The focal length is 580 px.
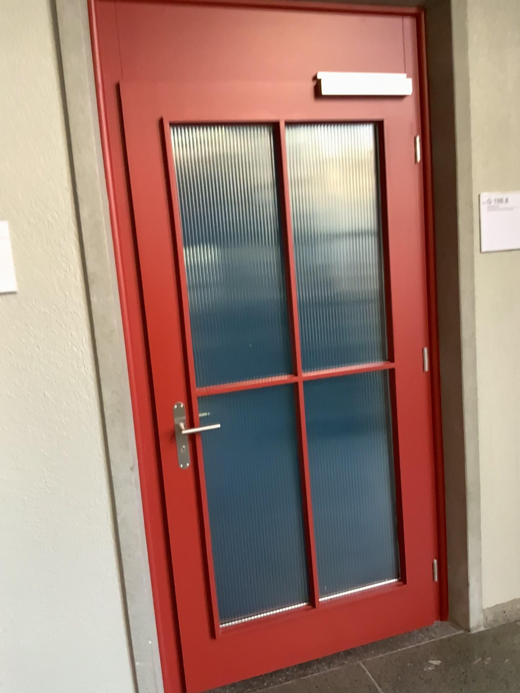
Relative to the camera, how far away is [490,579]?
7.81 ft

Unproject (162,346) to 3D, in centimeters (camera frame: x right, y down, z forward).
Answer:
(-33, 1, 192)

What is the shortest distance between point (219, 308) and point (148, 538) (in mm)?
827

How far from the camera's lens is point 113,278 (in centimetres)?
182

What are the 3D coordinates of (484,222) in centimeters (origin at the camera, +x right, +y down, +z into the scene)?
(84, -46, 217)

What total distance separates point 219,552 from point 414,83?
6.02 ft

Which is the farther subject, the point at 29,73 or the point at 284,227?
the point at 284,227

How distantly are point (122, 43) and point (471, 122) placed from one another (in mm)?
1232

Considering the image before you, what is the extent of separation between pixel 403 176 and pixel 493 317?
2.09 ft

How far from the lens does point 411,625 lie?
2.36m

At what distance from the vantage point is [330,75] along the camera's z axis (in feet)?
6.60

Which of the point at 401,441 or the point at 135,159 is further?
the point at 401,441

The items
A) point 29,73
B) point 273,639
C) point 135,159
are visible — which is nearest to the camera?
point 29,73

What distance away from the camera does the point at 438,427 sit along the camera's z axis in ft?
7.50

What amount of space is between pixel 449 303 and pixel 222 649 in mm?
1517

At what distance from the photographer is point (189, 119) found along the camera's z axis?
1.85m

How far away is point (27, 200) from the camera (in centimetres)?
170

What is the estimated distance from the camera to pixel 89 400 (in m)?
1.81

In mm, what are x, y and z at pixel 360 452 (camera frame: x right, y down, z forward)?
(373, 405, 2189)

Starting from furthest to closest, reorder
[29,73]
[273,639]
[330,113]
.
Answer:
[273,639] > [330,113] > [29,73]

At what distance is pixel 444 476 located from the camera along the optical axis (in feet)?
7.58

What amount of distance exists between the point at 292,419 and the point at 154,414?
0.50m
